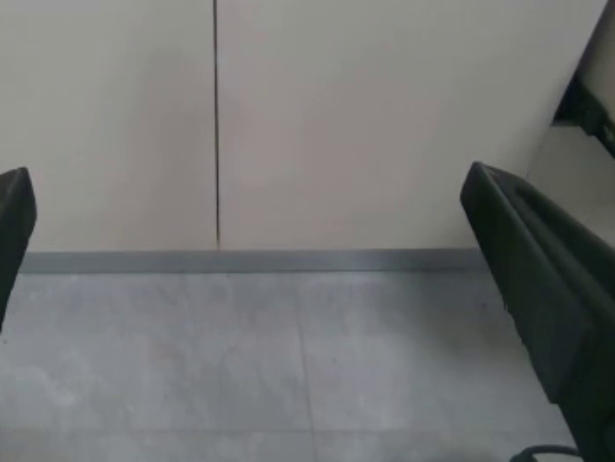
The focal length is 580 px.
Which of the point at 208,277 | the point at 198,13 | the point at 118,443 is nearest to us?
the point at 198,13

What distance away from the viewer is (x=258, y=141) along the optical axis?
0.745 m

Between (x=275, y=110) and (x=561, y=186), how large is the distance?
1.410 feet

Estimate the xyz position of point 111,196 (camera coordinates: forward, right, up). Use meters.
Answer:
(0.773, -0.273, 0.048)

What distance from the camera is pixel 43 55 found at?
1.993 feet

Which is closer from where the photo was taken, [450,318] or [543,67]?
[543,67]

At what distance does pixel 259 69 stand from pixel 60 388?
0.547 metres

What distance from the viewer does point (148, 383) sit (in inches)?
33.13

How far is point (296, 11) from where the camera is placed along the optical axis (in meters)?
0.622

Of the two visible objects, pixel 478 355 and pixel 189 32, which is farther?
pixel 478 355

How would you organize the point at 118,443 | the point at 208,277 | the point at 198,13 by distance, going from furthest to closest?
the point at 208,277 → the point at 118,443 → the point at 198,13

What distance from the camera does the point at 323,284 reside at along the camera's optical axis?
3.283 ft

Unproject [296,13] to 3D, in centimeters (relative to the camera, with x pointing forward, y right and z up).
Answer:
(62.3, -1.2, 23.7)

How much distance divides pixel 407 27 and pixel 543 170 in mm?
312

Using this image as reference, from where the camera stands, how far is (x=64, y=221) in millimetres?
795

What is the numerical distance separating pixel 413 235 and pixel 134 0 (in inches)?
21.12

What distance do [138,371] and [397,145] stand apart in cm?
50.1

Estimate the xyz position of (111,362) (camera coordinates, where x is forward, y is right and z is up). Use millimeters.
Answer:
(856, -301, -203)

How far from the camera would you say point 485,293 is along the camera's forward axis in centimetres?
102.8

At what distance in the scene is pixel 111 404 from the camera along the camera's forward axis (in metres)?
0.812

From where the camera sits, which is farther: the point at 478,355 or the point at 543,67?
the point at 478,355

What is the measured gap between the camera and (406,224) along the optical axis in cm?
89.3

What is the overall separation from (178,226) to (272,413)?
0.994 ft
